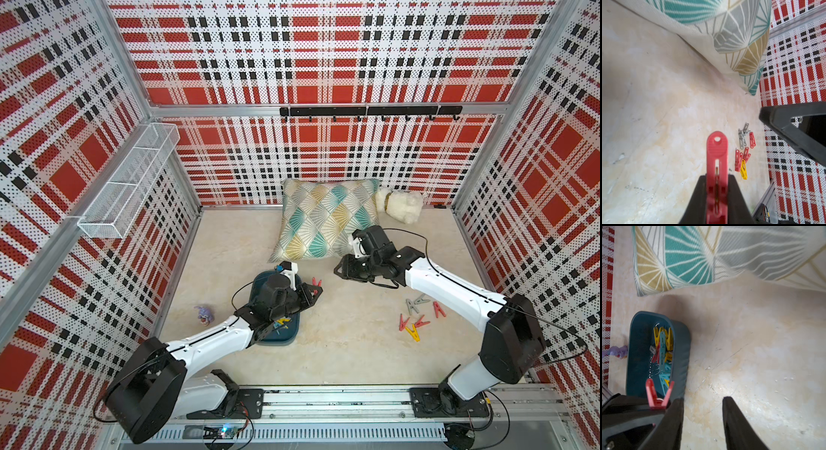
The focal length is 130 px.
What direction, left or right, puts the gripper in line with the storage box at 637,342? Tell me briefly.
Answer:
From what I can see, left.
Along the gripper's pointing direction, would the storage box at 637,342 lie beyond a 300 millimetres advance? (yes/no)
Answer:
No
